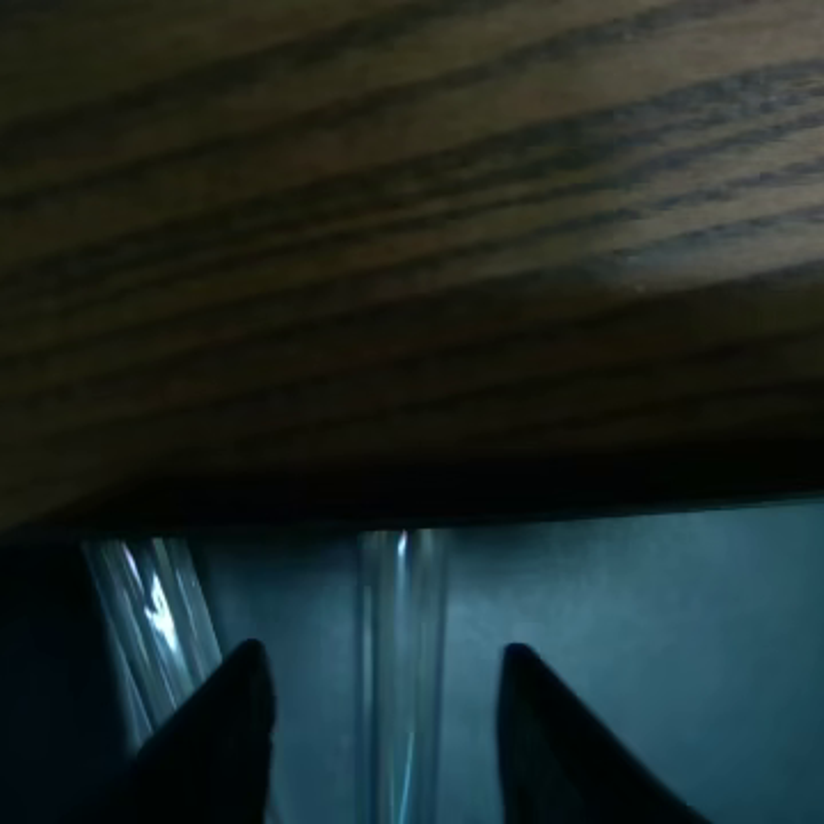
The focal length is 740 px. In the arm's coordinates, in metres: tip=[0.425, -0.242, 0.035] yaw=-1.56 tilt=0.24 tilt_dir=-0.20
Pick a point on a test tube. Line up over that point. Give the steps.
Test tube: pixel (399, 582)
Where the gripper would land: (382, 560)
Error right in the picture: about 0.004 m
Error up in the picture: about -0.005 m
Picture right, in the arm's axes = (cos(yaw), sin(yaw)) = (cos(-1.56), sin(-1.56)) = (0.011, -1.000)
Picture up, in the arm's axes = (-sin(yaw), cos(yaw)) = (1.000, 0.011)
Move = error right * picture right + error up * picture up = 0.004 * (0.011, -1.000) + (-0.005) * (1.000, 0.011) = (-0.005, -0.004) m
Target = tip + move = (0.425, -0.242) + (-0.005, -0.004) = (0.420, -0.246) m
Length of the move = sqrt((-0.005)^2 + (-0.004)^2) = 0.006 m
Lined up already (within 0.02 m)? 0.006 < 0.02, so yes
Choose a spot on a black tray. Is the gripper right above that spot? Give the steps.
Black tray: pixel (761, 619)
Where the gripper would land: (382, 560)
Error right in the picture: about 0.071 m
Error up in the picture: about -0.012 m
Picture right, in the arm's axes = (cos(yaw), sin(yaw)) = (cos(-1.56), sin(-1.56)) = (0.011, -1.000)
Picture up, in the arm's axes = (-sin(yaw), cos(yaw)) = (1.000, 0.011)
Move = error right * picture right + error up * picture up = 0.071 * (0.011, -1.000) + (-0.012) * (1.000, 0.011) = (-0.011, -0.071) m
Target = tip + move = (0.425, -0.242) + (-0.011, -0.071) = (0.414, -0.313) m
Length of the move = sqrt((-0.011)^2 + (-0.071)^2) = 0.072 m
Lined up (within 0.02 m)? 0.072 >= 0.02, so no
